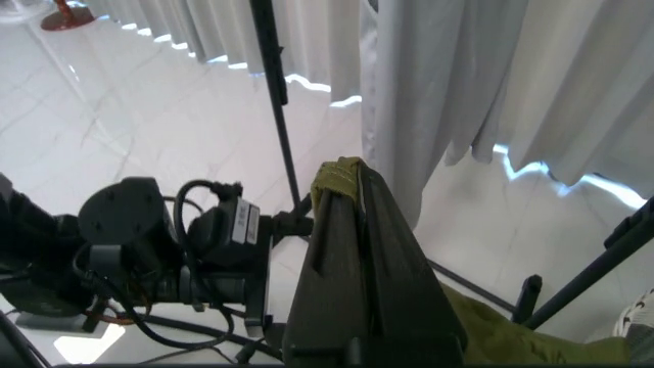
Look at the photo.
Distance, the point at (x=562, y=126) to the point at (x=340, y=85), in m? Return JSON. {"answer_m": 0.87}
Distance, the point at (x=22, y=97) to the point at (x=285, y=111), in m? Return JSON. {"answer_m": 1.55}
Distance, the point at (x=291, y=282) to the point at (x=248, y=149), in m? Return JSON. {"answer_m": 0.63}
How far from the camera would you say the point at (x=611, y=90) is, in m? Return JSON. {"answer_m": 0.92}
How far does the camera sit from the point at (x=285, y=111), in m? Return JSON. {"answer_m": 1.54}
How far is the point at (x=340, y=85) from me, looking through this camera, in m? Return JSON. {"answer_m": 1.51}
